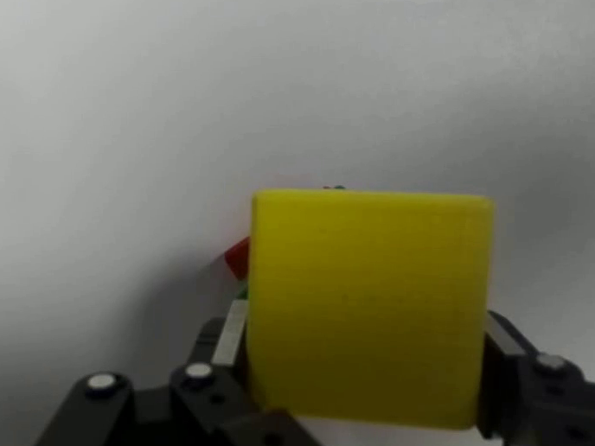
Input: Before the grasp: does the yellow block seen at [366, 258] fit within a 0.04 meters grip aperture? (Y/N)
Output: N.
